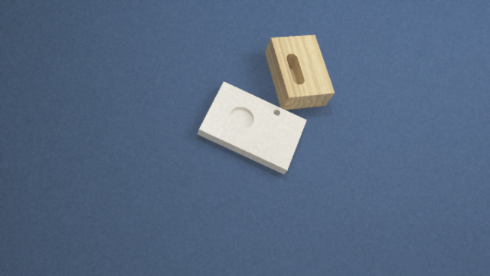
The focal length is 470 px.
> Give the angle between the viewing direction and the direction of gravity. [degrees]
28
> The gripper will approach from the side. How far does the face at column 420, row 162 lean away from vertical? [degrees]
90
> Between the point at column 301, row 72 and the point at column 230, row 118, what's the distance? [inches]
5
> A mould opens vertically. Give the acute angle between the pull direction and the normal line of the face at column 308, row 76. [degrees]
0
